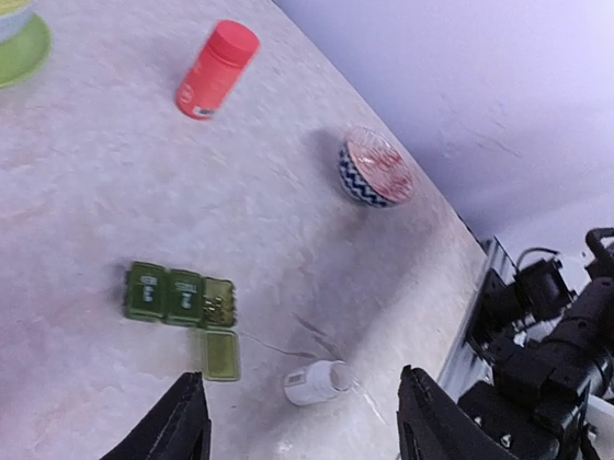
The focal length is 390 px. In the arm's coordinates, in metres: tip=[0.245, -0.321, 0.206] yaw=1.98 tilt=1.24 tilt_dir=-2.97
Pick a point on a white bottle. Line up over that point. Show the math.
White bottle: pixel (317, 382)
Going straight down, the gripper lands at: (140, 429)
Gap right in the picture ~ 0.118 m
Gap up in the picture ~ 0.047 m
Picture right, in the arm's axes = (cos(yaw), sin(yaw)) = (cos(1.98), sin(1.98)) = (-0.398, 0.917)
Picture up, in the arm's axes = (-sin(yaw), cos(yaw)) = (-0.917, -0.398)
Move = gap right * picture right + gap up * picture up = 0.118 * (-0.398, 0.917) + 0.047 * (-0.917, -0.398) = (-0.090, 0.089) m
New position = tip + move = (0.245, -0.321) + (-0.090, 0.089) = (0.155, -0.232) m
Distance to move = sqrt((-0.090)**2 + 0.089**2) = 0.127 m
Already lined up (within 0.02 m)? 0.127 >= 0.02, so no
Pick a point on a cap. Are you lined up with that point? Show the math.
Cap: pixel (232, 41)
Going straight down, the gripper lands at: (140, 429)
Gap right in the picture ~ -0.016 m (measured in the arm's xy plane; from this camera angle, the point appears right of the landing spot)
Gap up in the picture ~ 0.322 m
Picture right, in the arm's axes = (cos(yaw), sin(yaw)) = (cos(1.98), sin(1.98)) = (-0.398, 0.917)
Picture up, in the arm's axes = (-sin(yaw), cos(yaw)) = (-0.917, -0.398)
Move = gap right * picture right + gap up * picture up = -0.016 * (-0.398, 0.917) + 0.322 * (-0.917, -0.398) = (-0.289, -0.143) m
New position = tip + move = (0.245, -0.321) + (-0.289, -0.143) = (-0.044, -0.464) m
Distance to move = sqrt((-0.289)**2 + (-0.143)**2) = 0.322 m
Lined up (within 0.02 m)? 0.322 >= 0.02, so no
